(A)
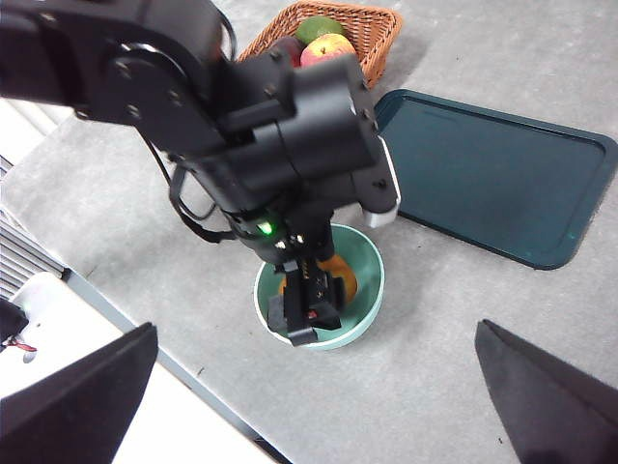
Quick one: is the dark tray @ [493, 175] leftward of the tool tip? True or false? false
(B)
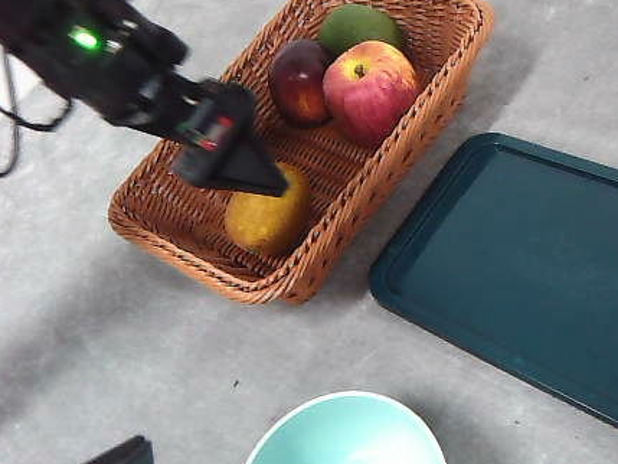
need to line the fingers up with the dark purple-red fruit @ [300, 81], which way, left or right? left
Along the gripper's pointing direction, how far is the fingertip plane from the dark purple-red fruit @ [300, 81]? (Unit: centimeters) 43.0 centimetres
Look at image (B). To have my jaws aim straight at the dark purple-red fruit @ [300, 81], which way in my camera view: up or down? up
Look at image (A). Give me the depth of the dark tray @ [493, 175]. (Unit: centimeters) 45.2 centimetres
